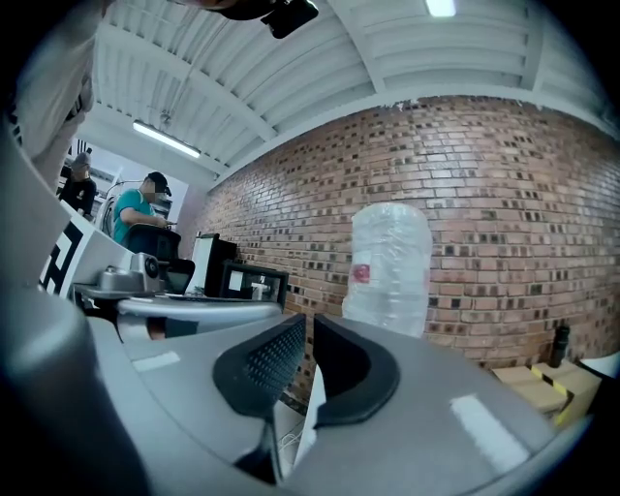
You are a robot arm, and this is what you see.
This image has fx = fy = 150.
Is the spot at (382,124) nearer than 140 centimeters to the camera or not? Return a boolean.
true
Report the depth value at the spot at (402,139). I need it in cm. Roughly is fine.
Its depth is about 74 centimeters.
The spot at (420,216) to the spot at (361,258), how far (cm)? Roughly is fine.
22 centimeters or so.
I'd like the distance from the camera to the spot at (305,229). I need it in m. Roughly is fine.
Maybe 1.01 meters.
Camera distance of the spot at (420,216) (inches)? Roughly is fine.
Depth: 15 inches.
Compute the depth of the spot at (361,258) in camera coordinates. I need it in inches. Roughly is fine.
It's roughly 16 inches from the lens.
